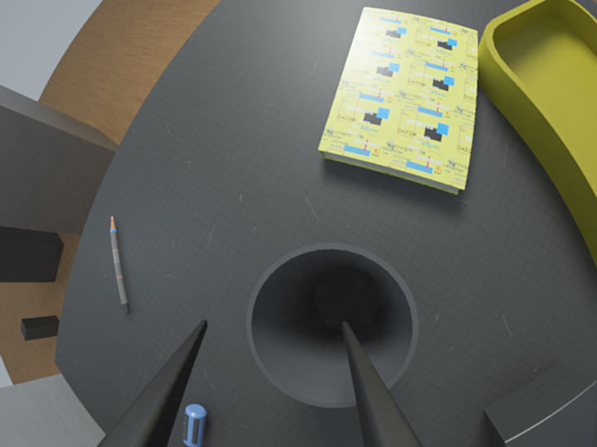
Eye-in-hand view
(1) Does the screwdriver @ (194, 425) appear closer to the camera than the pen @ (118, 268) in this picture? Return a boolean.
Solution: true
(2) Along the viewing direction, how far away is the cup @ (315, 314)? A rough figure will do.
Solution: 0.22 meters
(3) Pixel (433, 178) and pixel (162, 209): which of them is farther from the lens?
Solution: pixel (162, 209)
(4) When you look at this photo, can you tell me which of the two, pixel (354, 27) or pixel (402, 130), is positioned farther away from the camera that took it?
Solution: pixel (354, 27)
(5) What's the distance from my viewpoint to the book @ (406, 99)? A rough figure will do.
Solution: 0.21 meters
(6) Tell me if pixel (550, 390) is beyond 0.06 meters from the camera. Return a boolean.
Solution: true
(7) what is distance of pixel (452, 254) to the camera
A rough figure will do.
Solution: 0.20 meters
